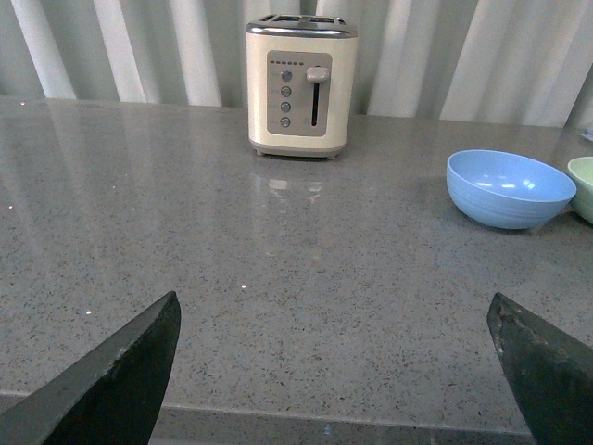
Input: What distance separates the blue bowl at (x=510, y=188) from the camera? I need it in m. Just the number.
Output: 0.462
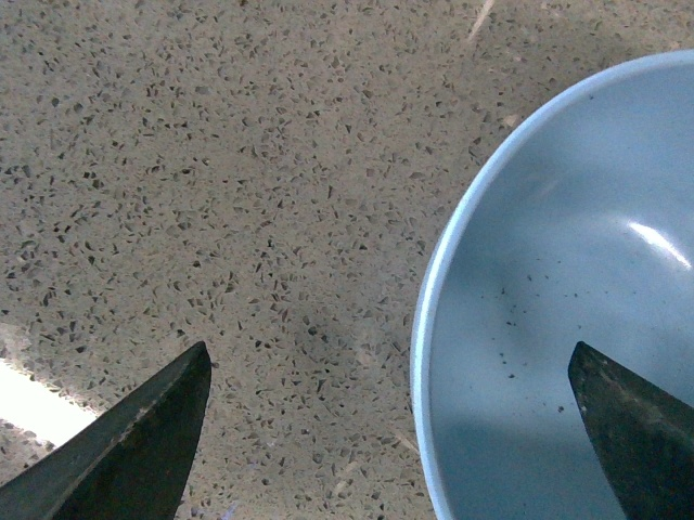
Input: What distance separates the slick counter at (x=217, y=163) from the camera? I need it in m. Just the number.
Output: 0.135
